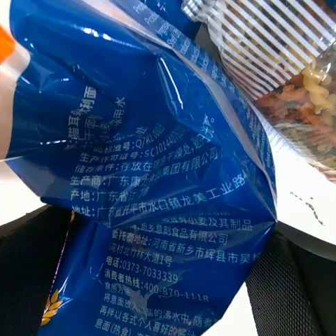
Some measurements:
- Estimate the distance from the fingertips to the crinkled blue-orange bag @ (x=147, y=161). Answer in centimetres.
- 6.4 centimetres.
